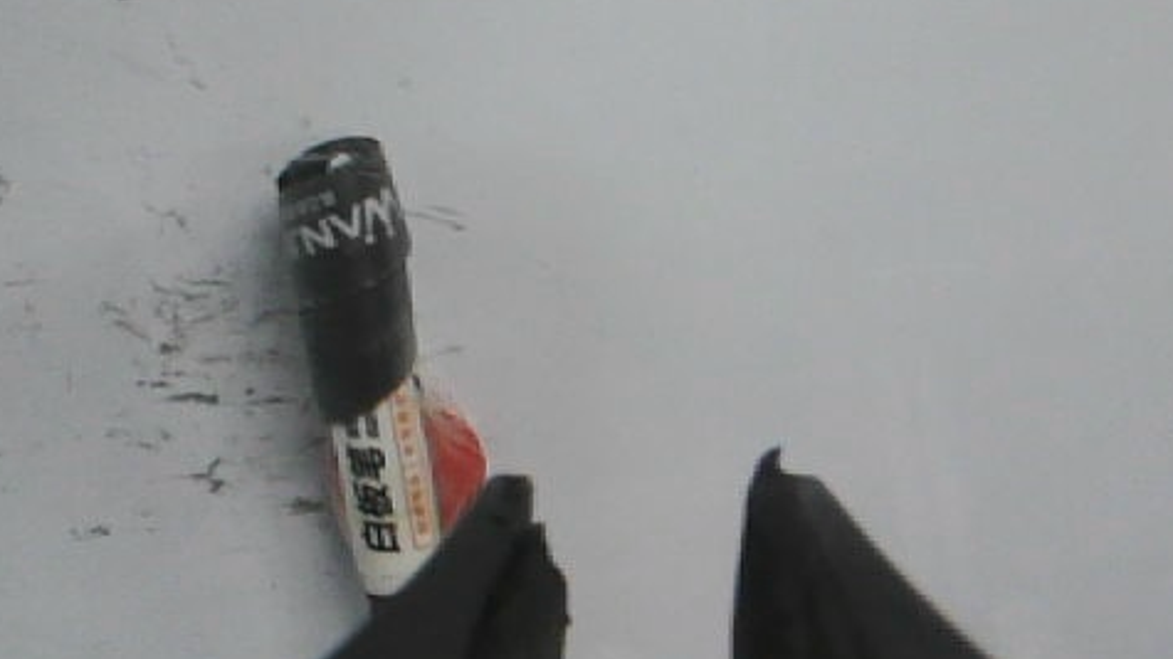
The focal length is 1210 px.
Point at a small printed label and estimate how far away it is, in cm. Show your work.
Position in the image: (384, 450)
Opposite edges: (338, 496), (434, 482)
Size in the image = sqrt((434 - 338)^2 + (496 - 482)^2) = 97 px
True size: about 1.7 cm
Depth = focal length * true size / size in the image = 1210 * 1.7 / 97 = 21.2 cm
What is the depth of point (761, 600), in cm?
10.8
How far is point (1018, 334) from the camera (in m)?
0.255
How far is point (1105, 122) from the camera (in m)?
0.245
